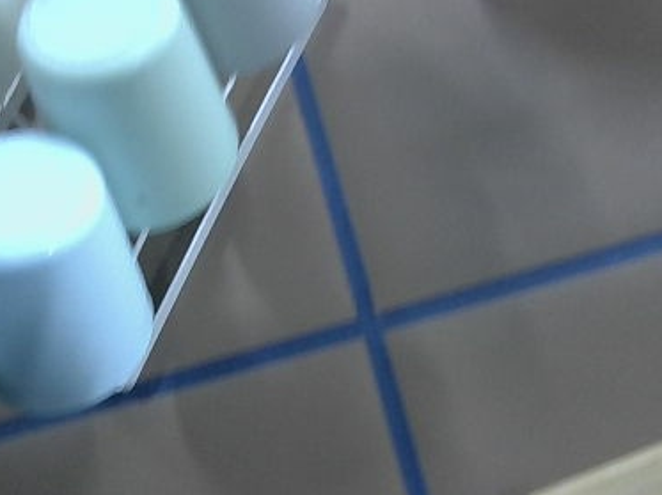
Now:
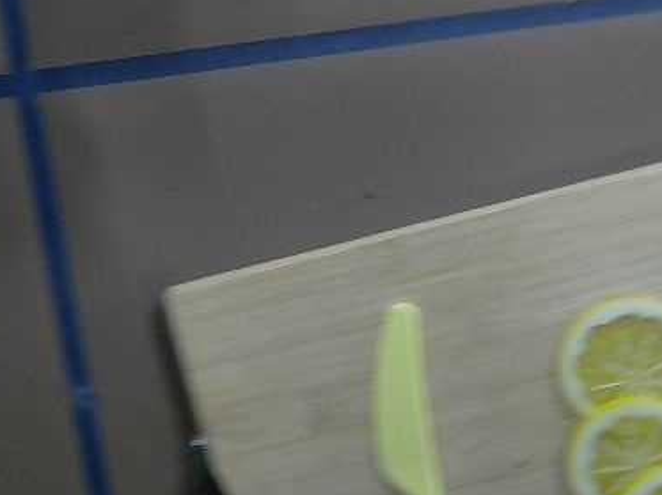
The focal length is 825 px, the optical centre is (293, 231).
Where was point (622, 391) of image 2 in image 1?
out of view
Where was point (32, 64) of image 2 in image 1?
[376, 307]
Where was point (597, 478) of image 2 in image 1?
out of view
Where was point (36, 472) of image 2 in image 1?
out of view
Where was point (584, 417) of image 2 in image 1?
out of view
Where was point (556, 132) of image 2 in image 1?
out of view
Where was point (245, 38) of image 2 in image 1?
[556, 261]
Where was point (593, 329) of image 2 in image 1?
out of view
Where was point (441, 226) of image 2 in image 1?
out of view
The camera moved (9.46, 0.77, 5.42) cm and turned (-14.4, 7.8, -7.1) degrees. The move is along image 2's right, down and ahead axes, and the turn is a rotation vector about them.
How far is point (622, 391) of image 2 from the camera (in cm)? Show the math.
In image 1: out of view, so can't triangulate
Depth ≈ 34.1 cm
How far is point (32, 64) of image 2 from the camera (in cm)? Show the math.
In image 1: (376, 307)
Lens distortion: small
Without the rotation = (376, 307) rotated by (14.4, -7.8, 7.1) degrees = (266, 101)
Disparity in x = 266 − 32 = 234 px
Pixels from centre = 266 − 293 = -27 px
Depth = (focal length × move right − pixels from centre × move ahead) / disparity = (825 × 9.46 − (-27) × 5.42) / 234 = (7804.5 − (-146.34)) / 234 = 7950.84 / 234 = 34.0 cm
